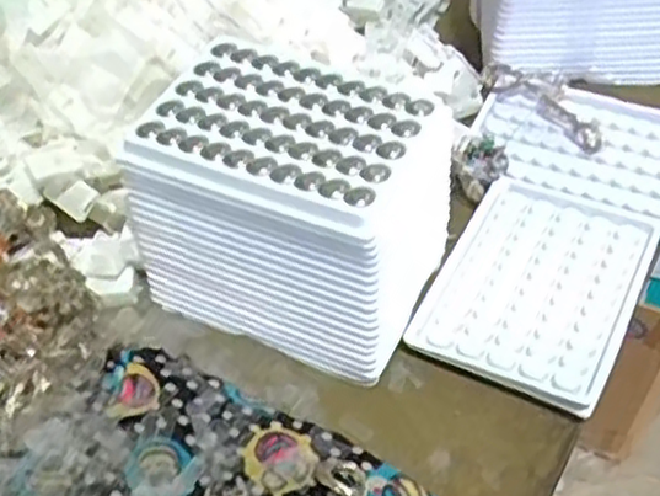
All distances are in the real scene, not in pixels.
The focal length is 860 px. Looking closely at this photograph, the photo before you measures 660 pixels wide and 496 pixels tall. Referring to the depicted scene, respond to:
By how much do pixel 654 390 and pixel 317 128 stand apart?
81.7 cm

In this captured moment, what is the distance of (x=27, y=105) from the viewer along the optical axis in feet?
1.569

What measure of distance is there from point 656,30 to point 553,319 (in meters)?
0.226

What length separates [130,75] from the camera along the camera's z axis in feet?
1.518

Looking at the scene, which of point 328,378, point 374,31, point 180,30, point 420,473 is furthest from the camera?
point 374,31

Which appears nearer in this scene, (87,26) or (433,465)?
(433,465)

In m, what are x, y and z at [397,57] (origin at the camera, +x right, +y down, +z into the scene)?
(0.043, -0.122, 0.552)

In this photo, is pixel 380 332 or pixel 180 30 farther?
pixel 180 30

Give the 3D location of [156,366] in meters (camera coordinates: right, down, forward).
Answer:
(-0.084, 0.057, 0.416)

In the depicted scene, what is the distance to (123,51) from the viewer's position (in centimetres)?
46.6

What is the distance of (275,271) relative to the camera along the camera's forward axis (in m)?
0.392

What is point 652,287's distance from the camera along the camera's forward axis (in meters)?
1.139

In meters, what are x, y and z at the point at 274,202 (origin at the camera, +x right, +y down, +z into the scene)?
(-0.023, -0.019, 0.364)

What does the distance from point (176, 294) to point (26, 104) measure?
0.142m

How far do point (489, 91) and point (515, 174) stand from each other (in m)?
0.076

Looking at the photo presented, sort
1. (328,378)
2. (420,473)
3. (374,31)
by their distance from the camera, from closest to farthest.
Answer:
(420,473), (328,378), (374,31)

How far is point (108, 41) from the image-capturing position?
46.6 centimetres

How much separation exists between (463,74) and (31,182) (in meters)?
0.270

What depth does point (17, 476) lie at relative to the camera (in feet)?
1.241

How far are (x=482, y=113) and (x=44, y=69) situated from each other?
0.258 metres

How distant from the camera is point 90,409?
0.399 m

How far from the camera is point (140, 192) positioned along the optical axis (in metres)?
0.402
